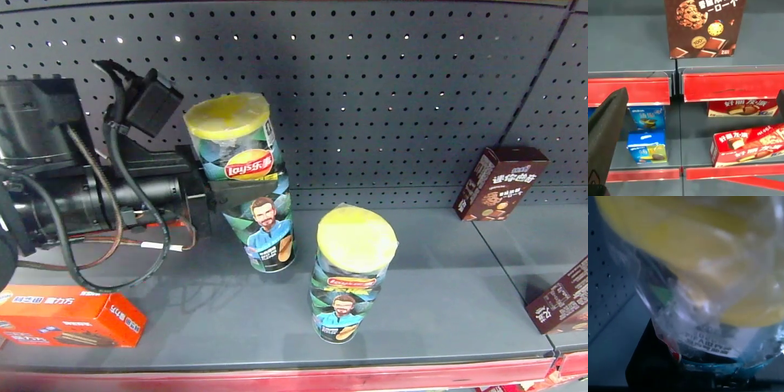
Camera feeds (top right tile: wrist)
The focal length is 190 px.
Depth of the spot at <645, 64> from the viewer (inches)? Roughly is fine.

11 inches

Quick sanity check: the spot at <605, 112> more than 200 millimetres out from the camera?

no

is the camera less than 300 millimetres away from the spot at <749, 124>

no

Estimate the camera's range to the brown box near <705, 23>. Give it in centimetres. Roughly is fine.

25 centimetres

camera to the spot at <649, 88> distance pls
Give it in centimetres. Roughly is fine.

27 centimetres

